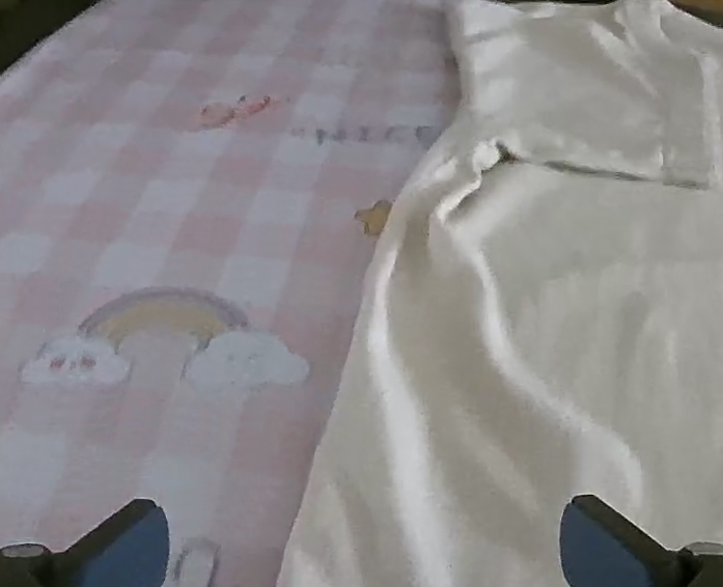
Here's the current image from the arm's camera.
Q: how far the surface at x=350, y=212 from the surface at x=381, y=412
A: ~4.9 in
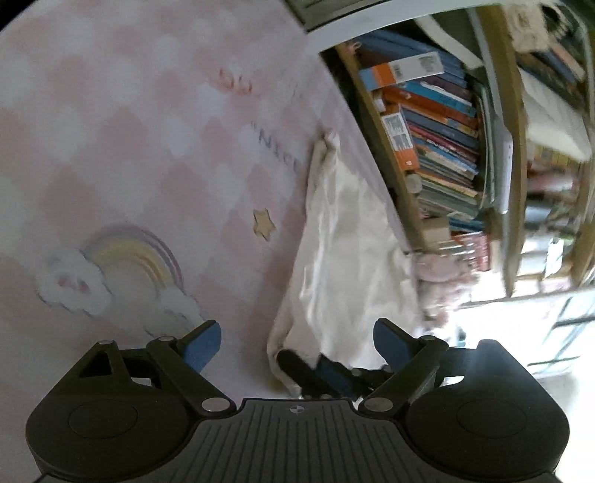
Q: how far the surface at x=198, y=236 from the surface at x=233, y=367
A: ~3.5 in
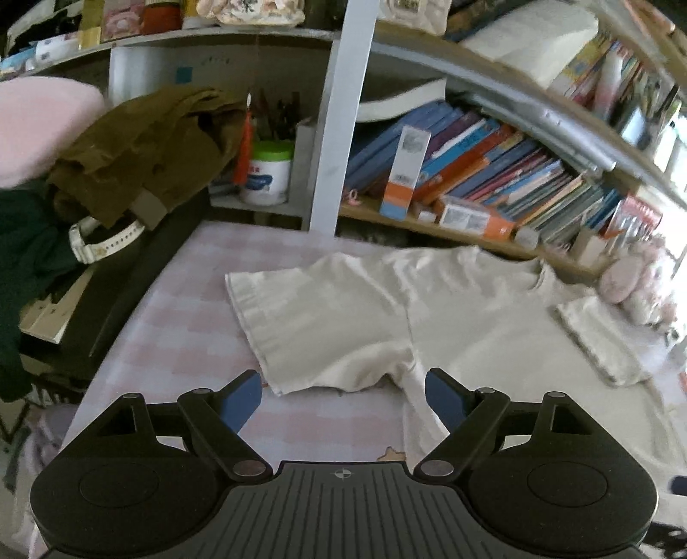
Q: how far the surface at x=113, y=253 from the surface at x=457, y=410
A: ~14.7 in
